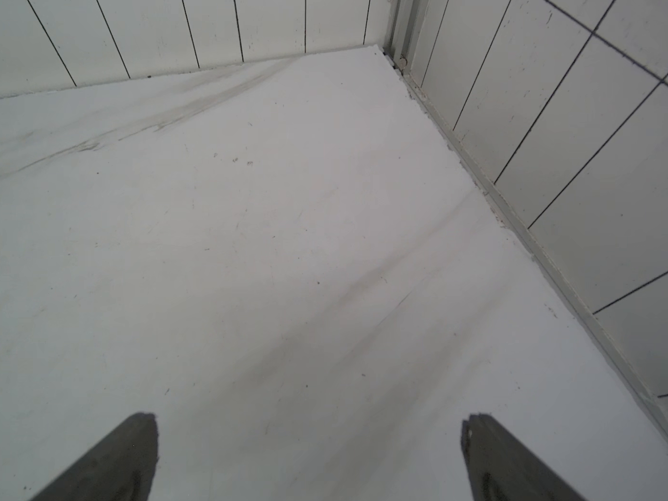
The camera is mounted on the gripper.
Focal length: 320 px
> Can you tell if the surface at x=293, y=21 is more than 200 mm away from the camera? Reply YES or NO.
YES
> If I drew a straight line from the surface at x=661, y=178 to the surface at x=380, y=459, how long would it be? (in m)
0.225 m
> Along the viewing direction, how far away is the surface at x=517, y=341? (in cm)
20.5 cm
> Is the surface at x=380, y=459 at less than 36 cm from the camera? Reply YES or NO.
YES
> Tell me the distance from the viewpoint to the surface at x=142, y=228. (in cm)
22.2 cm
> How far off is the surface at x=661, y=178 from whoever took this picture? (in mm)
208 mm
